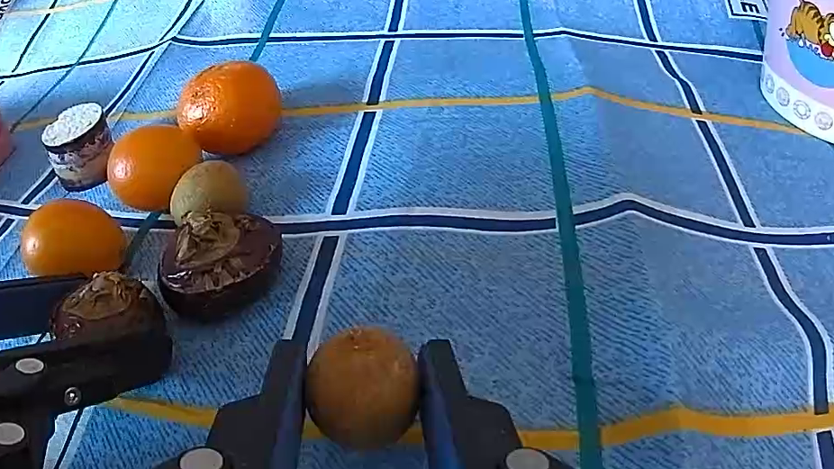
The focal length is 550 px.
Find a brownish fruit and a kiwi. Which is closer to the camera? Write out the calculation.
Brownish fruit: pixel (362, 379), depth ≈ 10.6 cm
Kiwi: pixel (213, 184), depth ≈ 18.9 cm
Compare the depths: 10.6 < 18.9
Closer to the camera: brownish fruit
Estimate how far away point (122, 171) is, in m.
0.202
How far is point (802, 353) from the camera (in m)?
0.115
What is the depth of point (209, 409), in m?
0.142
